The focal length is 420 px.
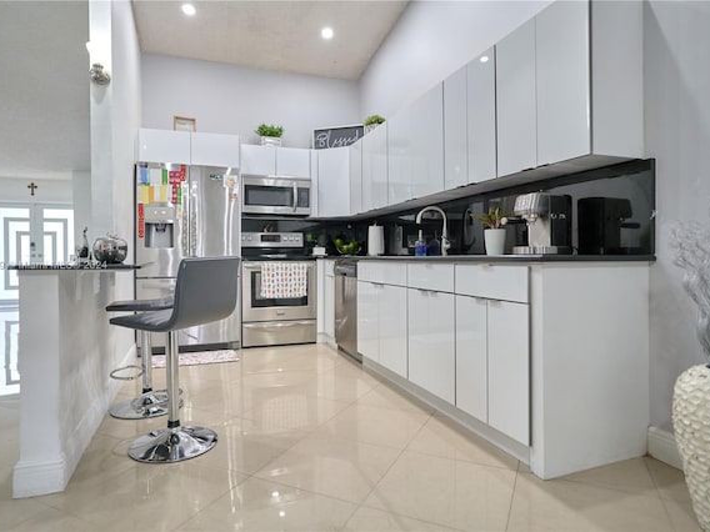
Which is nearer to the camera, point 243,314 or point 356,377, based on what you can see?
point 356,377

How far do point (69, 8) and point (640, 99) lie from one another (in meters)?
3.36

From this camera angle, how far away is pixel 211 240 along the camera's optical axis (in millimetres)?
4162

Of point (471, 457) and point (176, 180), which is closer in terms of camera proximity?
point (471, 457)

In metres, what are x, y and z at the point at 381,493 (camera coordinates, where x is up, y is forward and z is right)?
(-0.88, 1.63, 0.10)

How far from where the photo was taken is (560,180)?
2.36m

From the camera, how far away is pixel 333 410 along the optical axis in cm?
257

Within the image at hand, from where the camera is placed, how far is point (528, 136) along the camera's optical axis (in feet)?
7.19

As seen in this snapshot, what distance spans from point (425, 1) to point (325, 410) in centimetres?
356

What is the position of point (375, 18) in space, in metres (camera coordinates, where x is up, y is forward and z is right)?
(2.52, 4.29, 0.21)

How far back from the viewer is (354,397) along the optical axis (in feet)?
9.20

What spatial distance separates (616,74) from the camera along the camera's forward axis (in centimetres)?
192

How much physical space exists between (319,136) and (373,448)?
156 inches

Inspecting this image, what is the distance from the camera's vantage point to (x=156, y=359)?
3924 mm

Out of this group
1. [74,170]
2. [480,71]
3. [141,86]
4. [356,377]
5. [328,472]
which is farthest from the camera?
[74,170]

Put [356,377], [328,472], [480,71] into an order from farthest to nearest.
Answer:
[356,377] → [480,71] → [328,472]

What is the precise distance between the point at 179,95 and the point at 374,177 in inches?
103

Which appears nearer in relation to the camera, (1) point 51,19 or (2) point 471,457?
(2) point 471,457

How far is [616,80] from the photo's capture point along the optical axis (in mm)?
1918

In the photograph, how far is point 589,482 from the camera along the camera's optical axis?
1.71 m

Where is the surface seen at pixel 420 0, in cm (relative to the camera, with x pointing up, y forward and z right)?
(244, 388, 60)

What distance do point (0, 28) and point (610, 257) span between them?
3902 mm

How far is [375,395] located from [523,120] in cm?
191
